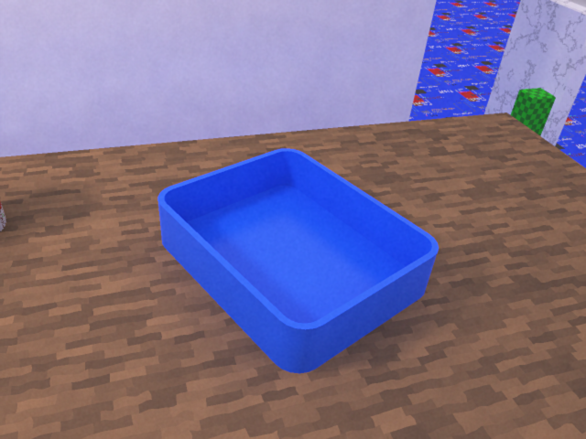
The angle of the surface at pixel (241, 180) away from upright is 0°.
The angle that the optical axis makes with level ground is 37°.
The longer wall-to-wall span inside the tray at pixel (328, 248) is 9.4 inches.
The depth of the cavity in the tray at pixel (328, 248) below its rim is 2.1 inches.
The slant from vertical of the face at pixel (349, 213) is 0°.
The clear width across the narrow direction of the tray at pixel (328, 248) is 7.5 inches.
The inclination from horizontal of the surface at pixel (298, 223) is 0°.
